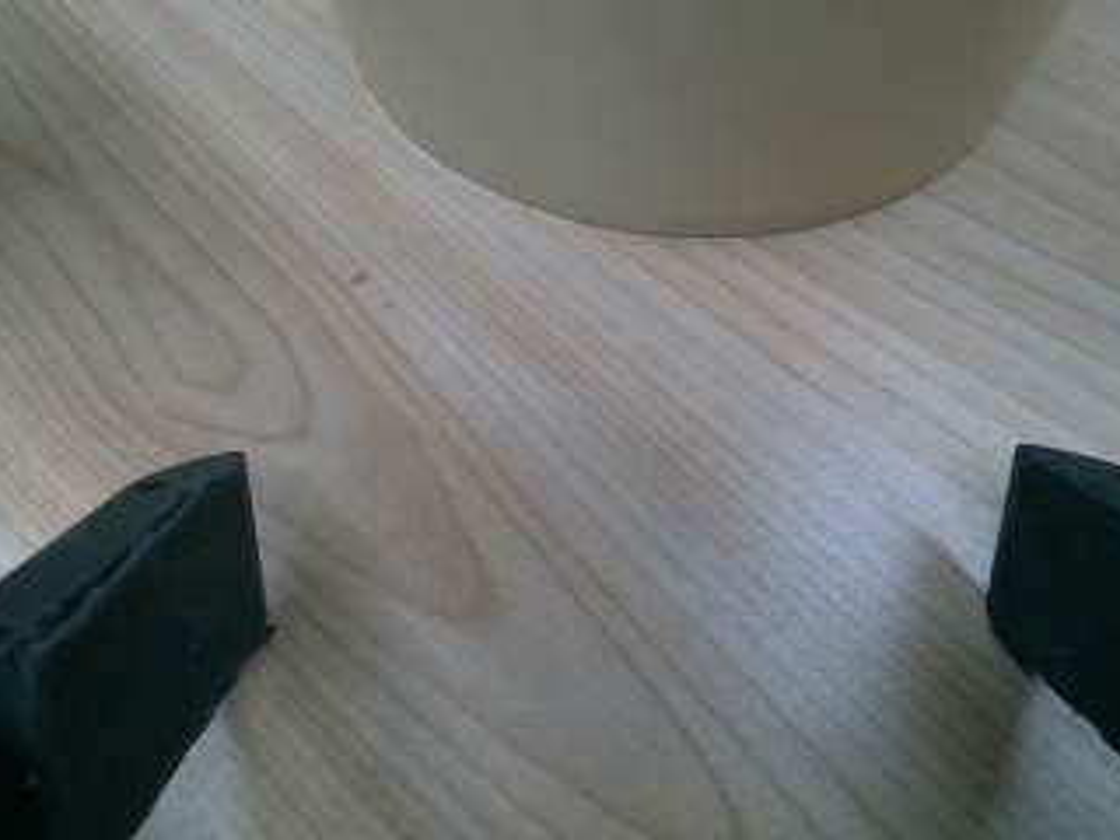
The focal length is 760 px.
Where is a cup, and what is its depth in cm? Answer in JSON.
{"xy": [649, 113], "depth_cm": 10.4}
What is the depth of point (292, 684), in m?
0.092
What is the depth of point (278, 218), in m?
0.125
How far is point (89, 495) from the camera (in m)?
0.103
